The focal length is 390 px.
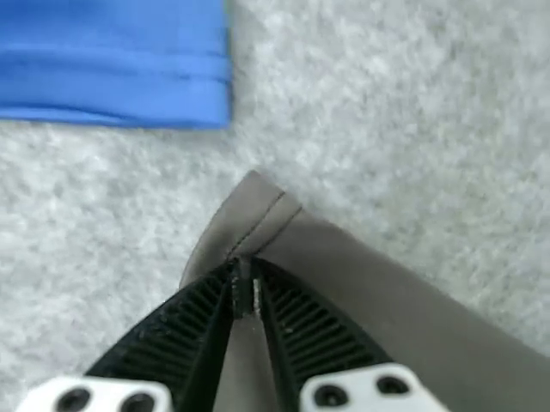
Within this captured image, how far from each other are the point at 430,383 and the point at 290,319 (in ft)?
0.238

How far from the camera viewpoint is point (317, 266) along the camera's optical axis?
0.124 m

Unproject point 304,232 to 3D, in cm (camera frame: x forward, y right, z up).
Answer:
(12.2, 1.2, -1.0)

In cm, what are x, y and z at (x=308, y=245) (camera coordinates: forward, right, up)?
(12.3, 1.4, -1.4)

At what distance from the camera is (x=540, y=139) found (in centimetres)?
10.6

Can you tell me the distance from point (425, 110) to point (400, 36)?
0.020 metres

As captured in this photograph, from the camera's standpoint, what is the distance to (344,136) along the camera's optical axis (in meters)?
0.102

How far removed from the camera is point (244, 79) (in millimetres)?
97

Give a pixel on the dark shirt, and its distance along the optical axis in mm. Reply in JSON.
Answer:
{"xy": [387, 318], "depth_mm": 129}

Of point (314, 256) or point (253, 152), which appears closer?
point (253, 152)

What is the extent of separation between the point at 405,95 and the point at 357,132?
0.015 meters

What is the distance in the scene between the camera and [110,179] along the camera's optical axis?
10.3 cm

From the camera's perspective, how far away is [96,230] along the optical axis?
0.107m

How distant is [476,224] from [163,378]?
0.302ft

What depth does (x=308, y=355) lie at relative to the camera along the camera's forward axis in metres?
0.084

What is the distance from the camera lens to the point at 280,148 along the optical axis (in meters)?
0.102

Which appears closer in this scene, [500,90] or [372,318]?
[500,90]
